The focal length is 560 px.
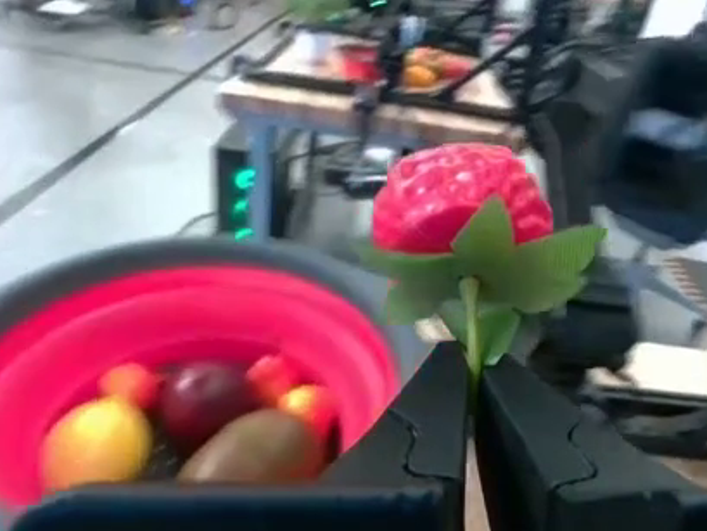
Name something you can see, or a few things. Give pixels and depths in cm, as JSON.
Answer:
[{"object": "red bowl", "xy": [18, 372], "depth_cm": 26.5}]

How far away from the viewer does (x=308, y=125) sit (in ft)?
4.658

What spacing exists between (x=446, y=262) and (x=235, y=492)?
0.212 ft

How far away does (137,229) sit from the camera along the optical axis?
7.955ft

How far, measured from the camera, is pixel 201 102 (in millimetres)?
3868

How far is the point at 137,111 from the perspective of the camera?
359.7cm

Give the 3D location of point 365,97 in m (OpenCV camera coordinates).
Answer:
(0.034, -0.421, 1.427)

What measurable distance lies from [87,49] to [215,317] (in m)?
4.988

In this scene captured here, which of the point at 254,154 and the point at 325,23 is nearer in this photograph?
the point at 254,154

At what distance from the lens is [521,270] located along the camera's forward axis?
3.72 inches

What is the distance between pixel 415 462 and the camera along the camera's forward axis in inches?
2.45

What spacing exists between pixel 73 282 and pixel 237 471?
134 mm

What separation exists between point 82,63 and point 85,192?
212.9 centimetres

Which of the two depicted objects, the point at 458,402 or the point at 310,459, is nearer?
the point at 458,402

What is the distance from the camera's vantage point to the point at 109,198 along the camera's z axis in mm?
2619

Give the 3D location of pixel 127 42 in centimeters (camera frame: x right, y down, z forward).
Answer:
(-187.1, -186.0, 495.6)

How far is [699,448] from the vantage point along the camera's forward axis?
49.8 cm

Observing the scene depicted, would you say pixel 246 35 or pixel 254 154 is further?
pixel 246 35
